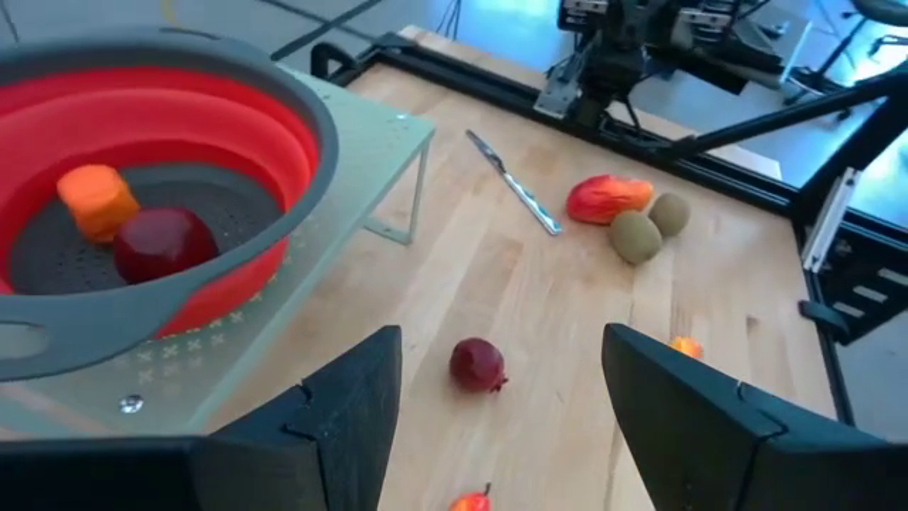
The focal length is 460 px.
Is the dark red round fruit at column 165, row 240 closer to the image's left edge than to its right edge? Yes
If a marble started at the dark red round fruit at column 165, row 240 and rolled straight toward the right edge of the photo, would it cross the photo's centre line? Yes
If the image were rotated by four quarter turns, would the orange toy fruit at column 92, row 189 sit on the right or left? Left
